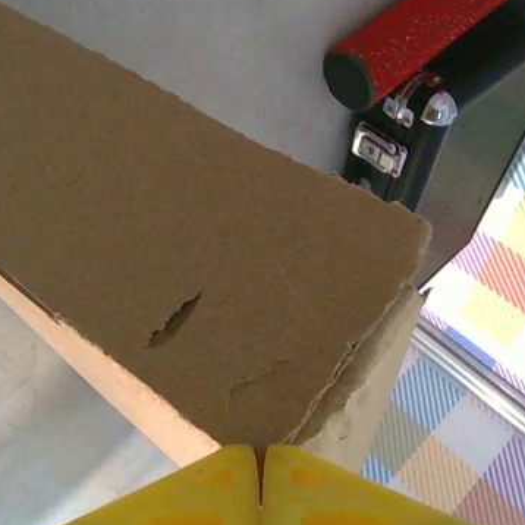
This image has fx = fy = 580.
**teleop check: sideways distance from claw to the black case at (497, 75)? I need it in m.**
Right 0.155 m.

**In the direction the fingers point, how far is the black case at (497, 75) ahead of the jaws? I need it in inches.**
Roughly 12.4 in.

